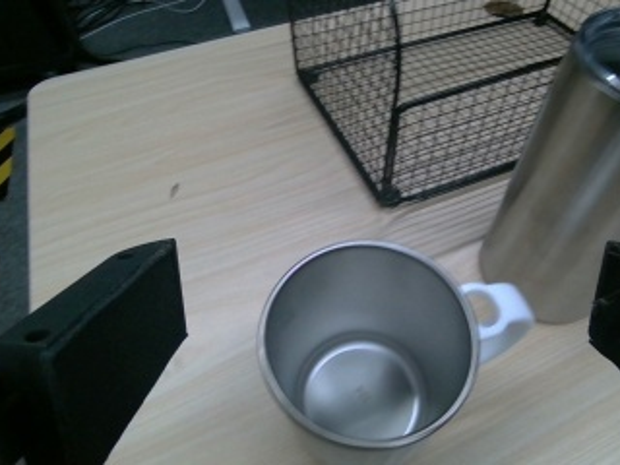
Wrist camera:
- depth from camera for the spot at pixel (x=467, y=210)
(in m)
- ~0.320 m
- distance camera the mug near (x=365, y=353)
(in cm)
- ~25.4 cm
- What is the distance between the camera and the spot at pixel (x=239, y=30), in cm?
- ~171.0 cm
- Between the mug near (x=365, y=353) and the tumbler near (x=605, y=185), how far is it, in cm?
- ~15.7 cm
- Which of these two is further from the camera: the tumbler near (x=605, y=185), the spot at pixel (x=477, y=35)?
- the spot at pixel (x=477, y=35)
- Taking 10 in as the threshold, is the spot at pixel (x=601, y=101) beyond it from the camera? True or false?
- false
